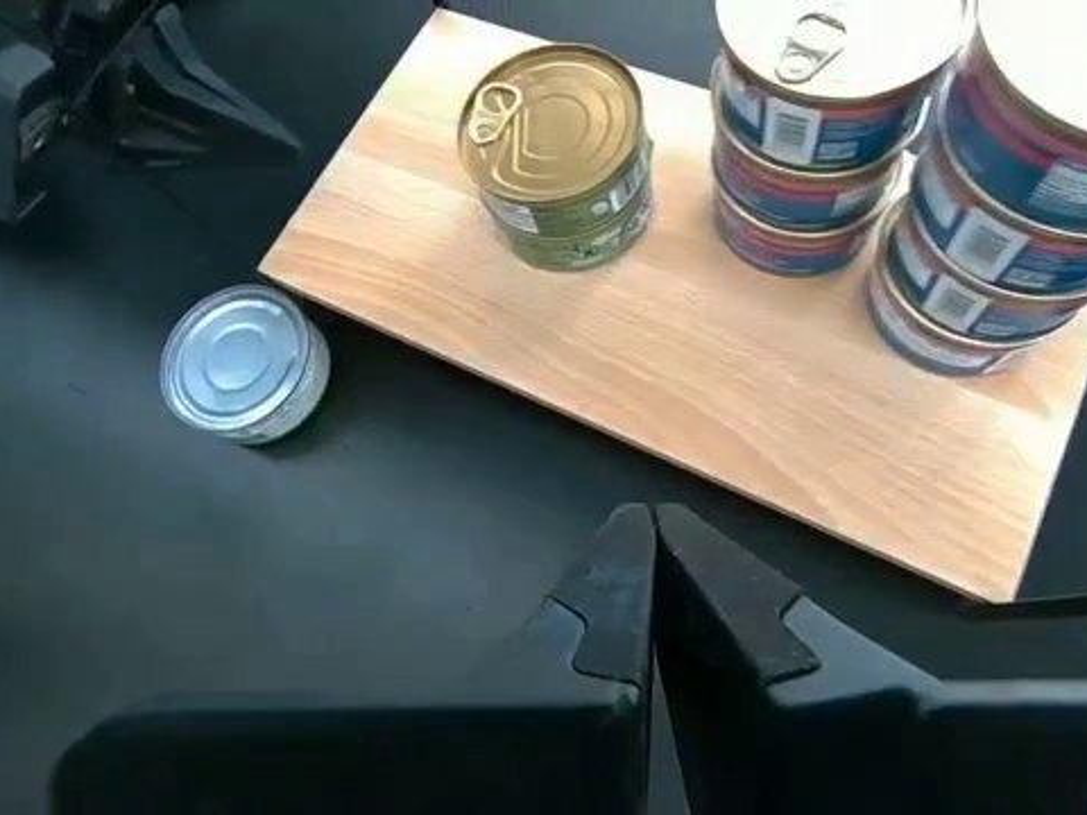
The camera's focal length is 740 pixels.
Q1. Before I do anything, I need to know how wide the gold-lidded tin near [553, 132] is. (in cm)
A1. Approx. 8.1 cm.

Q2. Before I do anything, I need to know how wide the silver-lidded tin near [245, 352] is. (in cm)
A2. Approx. 8.2 cm.

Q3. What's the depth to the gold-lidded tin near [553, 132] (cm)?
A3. Approx. 31.9 cm.

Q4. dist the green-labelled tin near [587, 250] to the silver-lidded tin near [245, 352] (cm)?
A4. Approx. 19.3 cm.

